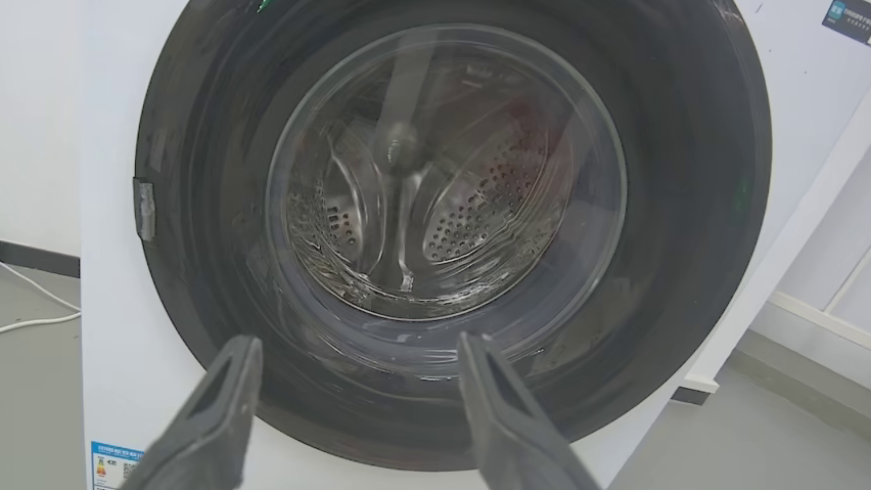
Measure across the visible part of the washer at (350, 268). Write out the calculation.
Real size ≈ 57.6 cm
Endpoints: (83, 268), (746, 268)
Apparent size = 746 - 83 = 663 px
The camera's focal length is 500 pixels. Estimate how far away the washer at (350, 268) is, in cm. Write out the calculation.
Depth = focal length * real size / apparent size = 500 * 57.6 / 663 = 43.4 cm
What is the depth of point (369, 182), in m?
0.47
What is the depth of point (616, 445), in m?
0.57
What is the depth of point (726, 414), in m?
1.31
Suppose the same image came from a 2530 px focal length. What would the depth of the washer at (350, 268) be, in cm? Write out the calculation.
Depth = focal length * real size / apparent size = 2530 * 57.6 / 663 = 219.8 cm
